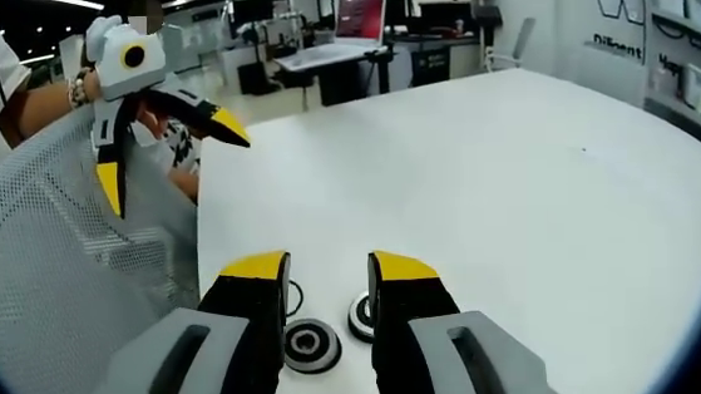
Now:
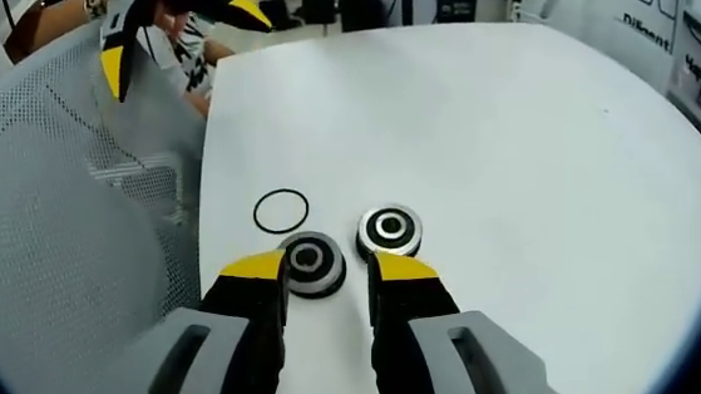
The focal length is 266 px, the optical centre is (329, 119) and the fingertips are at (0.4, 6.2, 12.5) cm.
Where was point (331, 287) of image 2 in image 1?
[328, 364]
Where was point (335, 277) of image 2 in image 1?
[332, 356]
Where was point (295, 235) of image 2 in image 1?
[293, 322]
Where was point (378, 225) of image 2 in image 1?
[366, 308]
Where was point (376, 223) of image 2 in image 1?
[365, 307]
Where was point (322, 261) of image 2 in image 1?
[320, 344]
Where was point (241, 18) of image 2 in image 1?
[223, 133]
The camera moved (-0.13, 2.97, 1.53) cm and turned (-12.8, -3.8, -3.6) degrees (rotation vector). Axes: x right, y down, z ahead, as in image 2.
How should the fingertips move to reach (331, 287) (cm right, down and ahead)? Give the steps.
Same point in image 1: (328, 364)
Lens distortion: too large to triangulate
Estimated depth ≈ 12.9 cm
Right of the camera ≈ 0.1 cm
Down from the camera ≈ 9.5 cm
Offset = (right, down, depth) − fingertips = (0.1, 9.5, 12.9) − (0.4, 6.2, 12.5) = (-0.3, 3.3, 0.4) cm
Between the fingers? no
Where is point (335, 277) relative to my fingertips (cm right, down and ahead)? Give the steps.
Same point in image 1: (332, 356)
Lens distortion: too large to triangulate
Estimated depth ≈ 13.1 cm
Right of the camera ≈ 0.3 cm
Down from the camera ≈ 9.0 cm
Offset = (right, down, depth) − fingertips = (0.3, 9.0, 13.1) − (0.4, 6.2, 12.5) = (-0.1, 2.8, 0.6) cm
Between the fingers? no
